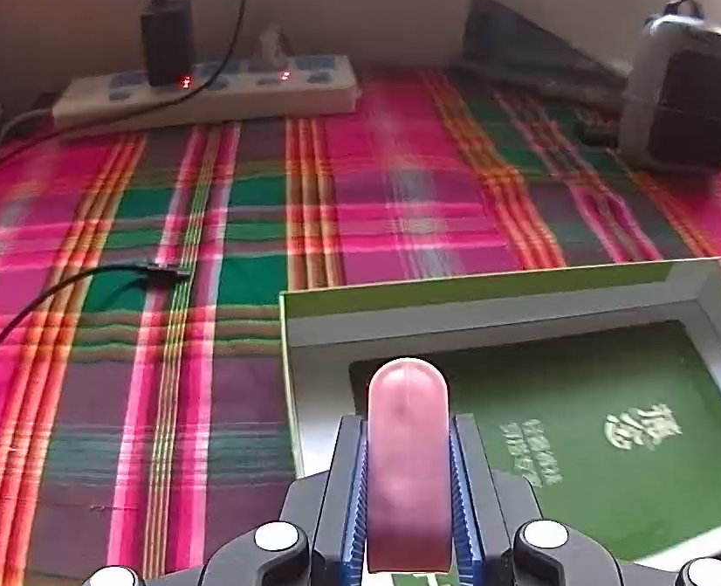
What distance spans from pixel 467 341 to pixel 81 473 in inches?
7.21

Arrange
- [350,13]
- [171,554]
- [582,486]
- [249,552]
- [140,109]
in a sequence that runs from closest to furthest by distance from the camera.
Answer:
[249,552] → [171,554] → [582,486] → [140,109] → [350,13]

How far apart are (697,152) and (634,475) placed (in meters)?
0.304

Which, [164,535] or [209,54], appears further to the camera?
[209,54]

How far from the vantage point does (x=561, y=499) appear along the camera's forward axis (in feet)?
0.630

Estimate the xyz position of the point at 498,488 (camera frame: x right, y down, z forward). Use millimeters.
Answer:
(24, 35, 89)

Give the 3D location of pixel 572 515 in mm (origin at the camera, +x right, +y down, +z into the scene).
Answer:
(82, 88, 187)

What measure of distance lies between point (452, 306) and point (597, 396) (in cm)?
8.1

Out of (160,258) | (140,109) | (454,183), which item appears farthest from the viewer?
(140,109)

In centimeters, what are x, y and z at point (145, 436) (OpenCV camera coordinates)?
(-9.1, 6.0, 20.9)

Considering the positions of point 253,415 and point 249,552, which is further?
point 253,415

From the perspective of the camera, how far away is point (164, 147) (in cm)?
37.8

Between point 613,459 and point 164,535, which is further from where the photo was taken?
point 613,459

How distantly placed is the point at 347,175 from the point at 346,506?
0.289 m

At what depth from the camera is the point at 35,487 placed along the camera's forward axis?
0.606 ft

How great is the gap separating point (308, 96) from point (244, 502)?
1.045 feet

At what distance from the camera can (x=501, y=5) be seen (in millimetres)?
448

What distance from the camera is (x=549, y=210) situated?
13.24 inches

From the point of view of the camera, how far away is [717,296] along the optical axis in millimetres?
256

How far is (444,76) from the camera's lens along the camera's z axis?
1.635 ft

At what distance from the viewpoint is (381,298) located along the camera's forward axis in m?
0.232

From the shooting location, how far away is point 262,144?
14.89 inches

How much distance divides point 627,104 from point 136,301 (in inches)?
14.85
